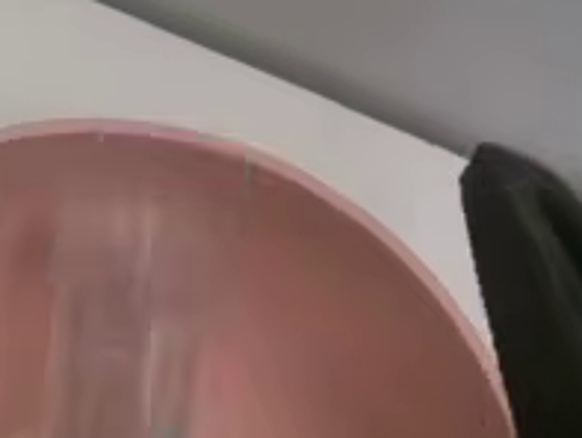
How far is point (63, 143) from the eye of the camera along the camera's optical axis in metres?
0.18

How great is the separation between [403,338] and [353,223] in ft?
0.08

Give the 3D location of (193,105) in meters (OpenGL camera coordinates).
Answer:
(-0.028, 0.032, -0.267)

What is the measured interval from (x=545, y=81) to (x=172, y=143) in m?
0.11

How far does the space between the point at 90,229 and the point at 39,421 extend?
0.05 m

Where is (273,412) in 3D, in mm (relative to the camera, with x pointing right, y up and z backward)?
(-5, -43, -214)

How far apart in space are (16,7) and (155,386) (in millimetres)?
119

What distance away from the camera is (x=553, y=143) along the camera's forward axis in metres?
0.27

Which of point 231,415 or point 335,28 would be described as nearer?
point 231,415

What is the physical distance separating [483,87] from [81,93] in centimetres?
10.6

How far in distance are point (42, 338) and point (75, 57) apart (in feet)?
0.29

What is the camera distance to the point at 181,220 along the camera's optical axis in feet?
0.65

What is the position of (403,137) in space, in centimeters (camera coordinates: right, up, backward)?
(3.1, 2.3, -28.2)

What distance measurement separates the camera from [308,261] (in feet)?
0.65

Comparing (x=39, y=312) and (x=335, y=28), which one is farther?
(x=335, y=28)

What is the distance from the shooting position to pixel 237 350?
21.1 centimetres

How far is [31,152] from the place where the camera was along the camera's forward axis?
174 millimetres

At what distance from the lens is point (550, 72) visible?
248 millimetres

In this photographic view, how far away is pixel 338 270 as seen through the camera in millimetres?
195

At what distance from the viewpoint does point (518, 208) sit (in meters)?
0.11
